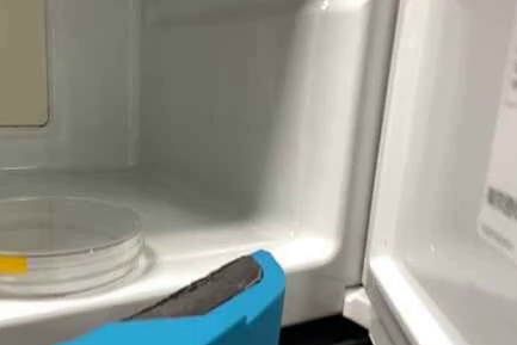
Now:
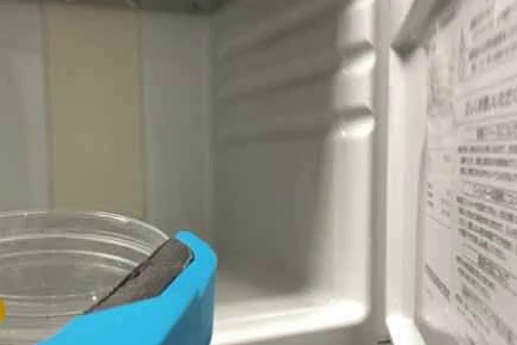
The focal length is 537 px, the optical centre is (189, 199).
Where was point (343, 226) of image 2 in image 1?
[314, 134]
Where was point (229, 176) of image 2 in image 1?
[161, 70]
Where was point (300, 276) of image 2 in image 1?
[249, 202]
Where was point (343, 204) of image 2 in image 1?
[317, 105]
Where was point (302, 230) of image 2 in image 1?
[255, 141]
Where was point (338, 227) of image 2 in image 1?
[307, 136]
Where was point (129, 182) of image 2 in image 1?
[27, 69]
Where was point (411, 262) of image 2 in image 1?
[408, 185]
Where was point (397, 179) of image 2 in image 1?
[399, 69]
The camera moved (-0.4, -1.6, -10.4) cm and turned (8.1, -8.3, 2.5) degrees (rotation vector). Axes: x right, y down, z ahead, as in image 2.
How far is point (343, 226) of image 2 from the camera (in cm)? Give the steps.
Same point in image 1: (314, 134)
Lens distortion: small
Without the rotation = (314, 134) rotated by (-8.1, 8.3, -2.5) degrees = (397, 202)
Shift in x = 397 - 343 = 54 px
Pixels from centre = 397 - 189 = 208 px
Depth = (focal length · move right - pixels from centre · move ahead) / shift = (537 · (-0.4) - 208 · (-10.4)) / 54 = (-214.8 - (-2163.2)) / 54 = 1948.4 / 54 = 36.1 cm
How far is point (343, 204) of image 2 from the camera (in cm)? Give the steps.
Same point in image 1: (317, 105)
Lens distortion: small
Without the rotation = (317, 105) rotated by (-8.1, 8.3, -2.5) degrees = (397, 172)
Shift in x = 397 - 343 = 54 px
Pixels from centre = 397 - 189 = 208 px
Depth = (focal length · move right - pixels from centre · move ahead) / shift = (537 · (-0.4) - 208 · (-10.4)) / 54 = (-214.8 - (-2163.2)) / 54 = 1948.4 / 54 = 36.1 cm
